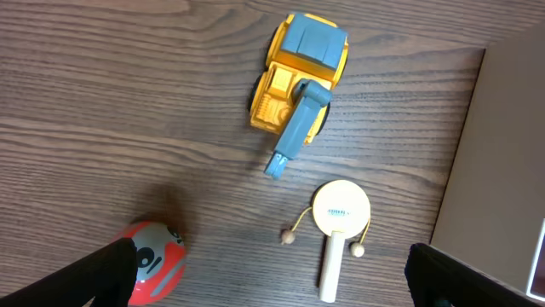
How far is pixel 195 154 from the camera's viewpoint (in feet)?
0.794

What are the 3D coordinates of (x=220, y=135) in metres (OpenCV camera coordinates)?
(-0.047, -0.017, 0.243)

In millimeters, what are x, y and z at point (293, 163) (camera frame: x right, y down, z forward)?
(17, 8, 246)

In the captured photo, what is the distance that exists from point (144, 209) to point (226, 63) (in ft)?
0.480

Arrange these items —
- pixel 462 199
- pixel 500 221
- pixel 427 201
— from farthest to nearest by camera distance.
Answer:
pixel 427 201, pixel 462 199, pixel 500 221

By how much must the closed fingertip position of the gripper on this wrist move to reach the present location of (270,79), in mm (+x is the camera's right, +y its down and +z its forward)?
(-2, -85, 94)

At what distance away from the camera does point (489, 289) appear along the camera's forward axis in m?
0.063

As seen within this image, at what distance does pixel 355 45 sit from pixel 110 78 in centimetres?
22.0

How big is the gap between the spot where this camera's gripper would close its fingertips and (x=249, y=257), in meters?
0.160

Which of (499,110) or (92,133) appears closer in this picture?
(499,110)

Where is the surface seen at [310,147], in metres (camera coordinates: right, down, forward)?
(0.032, -0.006, 0.248)

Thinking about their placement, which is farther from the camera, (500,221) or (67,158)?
(67,158)

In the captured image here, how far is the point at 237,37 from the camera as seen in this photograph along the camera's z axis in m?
0.246

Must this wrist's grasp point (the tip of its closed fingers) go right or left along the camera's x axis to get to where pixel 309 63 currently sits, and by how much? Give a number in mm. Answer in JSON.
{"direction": "right", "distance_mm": 24}

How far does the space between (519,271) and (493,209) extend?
0.043 m

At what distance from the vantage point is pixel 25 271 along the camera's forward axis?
23.3 centimetres

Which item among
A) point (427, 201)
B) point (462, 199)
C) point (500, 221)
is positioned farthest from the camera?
point (427, 201)

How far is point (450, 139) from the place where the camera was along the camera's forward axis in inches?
10.01

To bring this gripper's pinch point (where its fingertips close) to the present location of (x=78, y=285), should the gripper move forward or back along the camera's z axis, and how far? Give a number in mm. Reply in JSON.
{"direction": "back", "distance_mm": 27}

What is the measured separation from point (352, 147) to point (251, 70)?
114 millimetres

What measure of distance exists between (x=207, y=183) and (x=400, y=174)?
0.174 metres

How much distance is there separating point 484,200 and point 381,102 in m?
0.112

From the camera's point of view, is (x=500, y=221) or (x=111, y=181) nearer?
(x=500, y=221)

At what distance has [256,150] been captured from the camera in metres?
0.245

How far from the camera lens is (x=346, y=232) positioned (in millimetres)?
238

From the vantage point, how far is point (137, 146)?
0.786ft

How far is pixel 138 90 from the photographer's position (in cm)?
24.0
